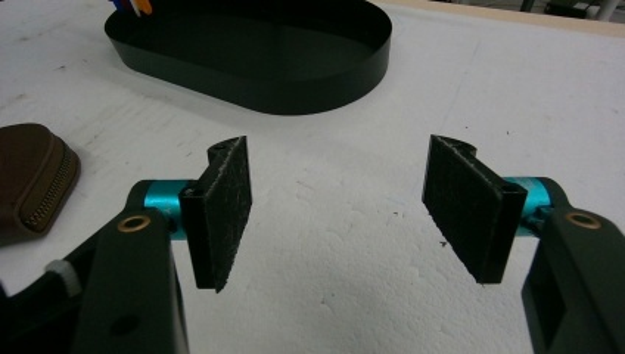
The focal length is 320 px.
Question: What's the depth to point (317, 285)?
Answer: 15.4 cm.

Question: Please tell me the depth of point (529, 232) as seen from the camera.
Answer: 7.9 cm.

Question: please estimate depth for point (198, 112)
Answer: 25.4 cm.

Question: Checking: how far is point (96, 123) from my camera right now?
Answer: 25.8 cm.

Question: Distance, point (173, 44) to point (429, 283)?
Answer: 33.4 cm.

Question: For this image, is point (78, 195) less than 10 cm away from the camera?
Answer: No.

